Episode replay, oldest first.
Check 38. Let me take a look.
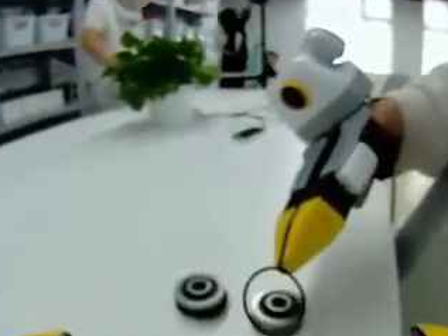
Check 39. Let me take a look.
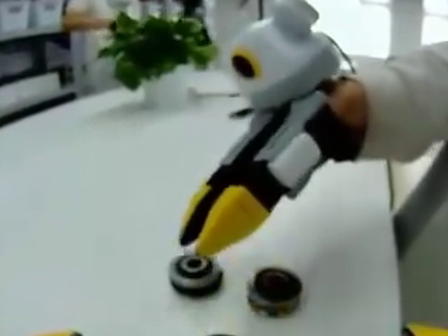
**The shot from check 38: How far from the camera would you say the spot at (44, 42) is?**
188.2 centimeters

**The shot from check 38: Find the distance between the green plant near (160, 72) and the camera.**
82.4 centimeters

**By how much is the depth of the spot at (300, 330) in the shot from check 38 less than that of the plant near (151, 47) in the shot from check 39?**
59.0 centimeters

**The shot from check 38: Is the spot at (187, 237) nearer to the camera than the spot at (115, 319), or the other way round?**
The spot at (115, 319)

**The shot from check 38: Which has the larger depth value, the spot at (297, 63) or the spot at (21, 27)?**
The spot at (21, 27)

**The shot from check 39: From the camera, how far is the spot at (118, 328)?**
18.9 centimeters

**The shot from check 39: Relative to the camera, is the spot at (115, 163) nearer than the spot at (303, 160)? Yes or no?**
No

